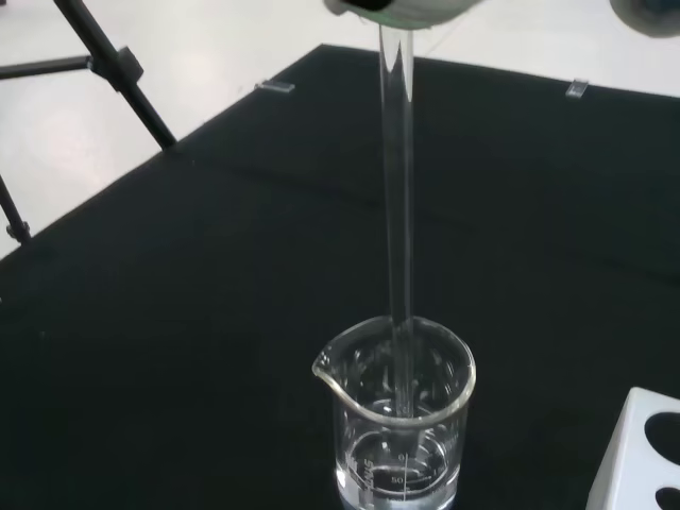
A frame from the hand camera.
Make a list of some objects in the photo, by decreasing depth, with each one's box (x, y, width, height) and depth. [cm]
- black tripod: [0, 0, 176, 243]; 64.3 cm
- clear glass beaker: [312, 317, 164, 193]; 29.2 cm

